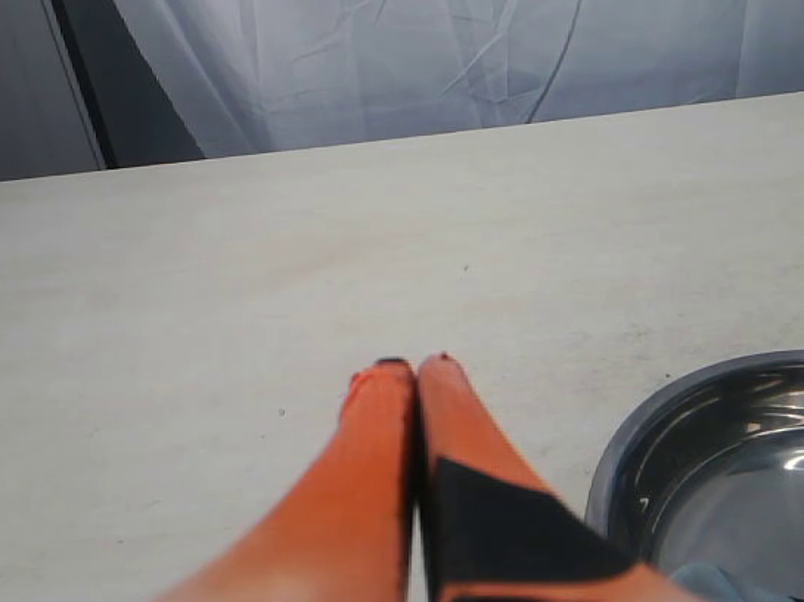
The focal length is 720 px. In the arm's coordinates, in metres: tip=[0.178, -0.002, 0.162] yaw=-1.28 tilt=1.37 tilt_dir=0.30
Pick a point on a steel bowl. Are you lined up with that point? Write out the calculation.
Steel bowl: at (632, 459)
Where the gripper would land if it went straight down: below the image
Error right in the image ≈ 0.085 m
Error up in the image ≈ 0.122 m
Image right, in the arm's axes = (cos(yaw), sin(yaw)) = (cos(-1.28), sin(-1.28)) = (0.287, -0.958)
Image up, in the arm's axes = (-sin(yaw), cos(yaw)) = (0.958, 0.287)
Move = error right * image right + error up * image up = 0.085 * (0.287, -0.958) + 0.122 * (0.958, 0.287) = (0.141, -0.046) m
Target = tip + move = (0.178, -0.002) + (0.141, -0.046) = (0.319, -0.048) m
Distance to move = sqrt(0.141^2 + (-0.046)^2) = 0.148 m
Lined up (within 0.02 m)? 0.148 >= 0.02, so no
